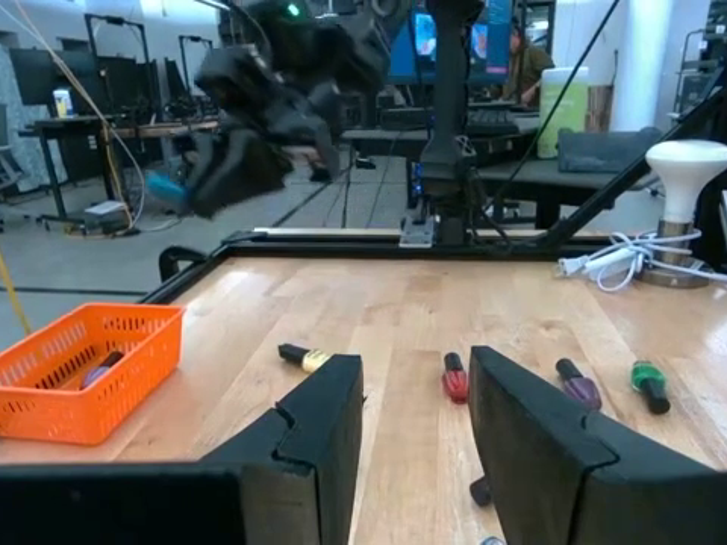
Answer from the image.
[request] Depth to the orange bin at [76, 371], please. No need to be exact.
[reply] 466mm.
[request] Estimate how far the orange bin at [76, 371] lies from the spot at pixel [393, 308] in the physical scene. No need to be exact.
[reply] I get 339mm.
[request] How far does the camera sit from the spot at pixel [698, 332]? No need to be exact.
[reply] The spot at pixel [698, 332] sits about 508mm away.
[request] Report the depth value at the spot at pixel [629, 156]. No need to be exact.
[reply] 1026mm.
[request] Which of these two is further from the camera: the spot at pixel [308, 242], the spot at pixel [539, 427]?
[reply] It would be the spot at pixel [308, 242].
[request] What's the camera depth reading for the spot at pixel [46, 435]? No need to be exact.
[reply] Approximately 370mm.
